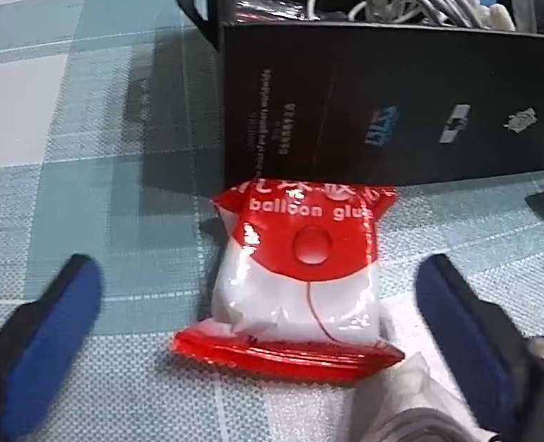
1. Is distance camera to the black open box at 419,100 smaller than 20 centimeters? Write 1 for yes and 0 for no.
1
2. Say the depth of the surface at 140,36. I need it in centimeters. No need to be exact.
Roughly 21 centimeters.
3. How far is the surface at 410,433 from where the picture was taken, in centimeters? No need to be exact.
Roughly 10 centimeters.
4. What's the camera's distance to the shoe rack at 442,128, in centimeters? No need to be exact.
Not in the image.
